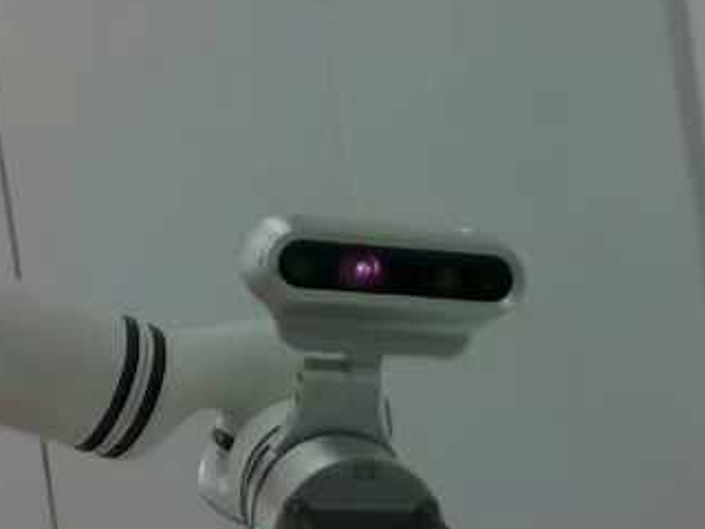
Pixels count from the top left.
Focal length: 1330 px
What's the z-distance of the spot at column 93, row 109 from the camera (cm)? 149.7 centimeters, roughly.
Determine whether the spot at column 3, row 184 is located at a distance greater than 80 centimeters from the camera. yes
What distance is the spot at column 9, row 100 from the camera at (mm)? 1497 millimeters, roughly.
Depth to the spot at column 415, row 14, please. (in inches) Depth: 59.5 inches.
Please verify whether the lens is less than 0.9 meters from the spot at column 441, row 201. no
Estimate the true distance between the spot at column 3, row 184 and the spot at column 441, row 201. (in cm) Close to 47.7 centimeters.
